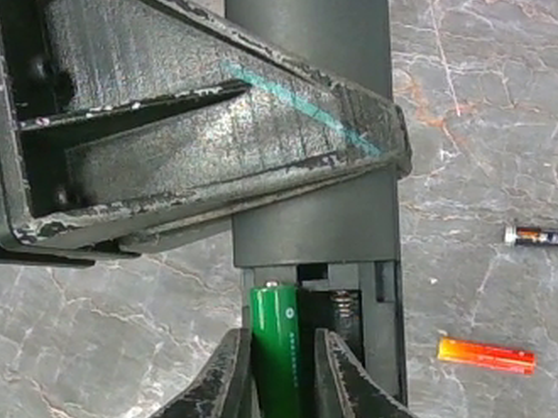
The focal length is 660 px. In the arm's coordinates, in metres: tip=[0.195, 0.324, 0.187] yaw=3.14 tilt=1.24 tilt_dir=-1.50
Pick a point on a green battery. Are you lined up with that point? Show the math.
Green battery: pixel (273, 303)
Where the gripper would land if it went straight down: (281, 347)
Error right in the image ≈ 0.001 m
Error up in the image ≈ 0.007 m
Image right, in the arm's axes = (cos(yaw), sin(yaw)) = (cos(3.14), sin(3.14)) = (-1.000, 0.002)
Image up, in the arm's axes = (-sin(yaw), cos(yaw)) = (-0.002, -1.000)
Move = error right × image right + error up × image up = 0.001 × (-1.000, 0.002) + 0.007 × (-0.002, -1.000) = (-0.001, -0.007) m
Target = tip + move = (0.195, 0.324) + (-0.001, -0.007) = (0.194, 0.317) m
Length of the move = √((-0.001)² + (-0.007)²) = 0.007 m
Lined up (within 0.02 m)? 0.007 < 0.02, so yes
